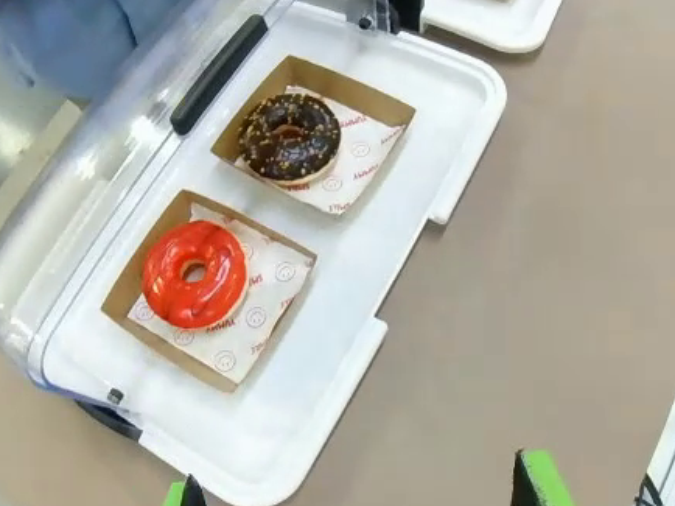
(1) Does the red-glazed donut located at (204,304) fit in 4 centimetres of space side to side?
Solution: nope
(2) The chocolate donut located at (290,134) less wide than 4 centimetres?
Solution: nope
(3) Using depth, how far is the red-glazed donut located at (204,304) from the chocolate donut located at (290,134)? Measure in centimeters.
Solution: approximately 17.4 centimetres
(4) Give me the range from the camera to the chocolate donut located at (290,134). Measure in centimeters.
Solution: approximately 49.1 centimetres
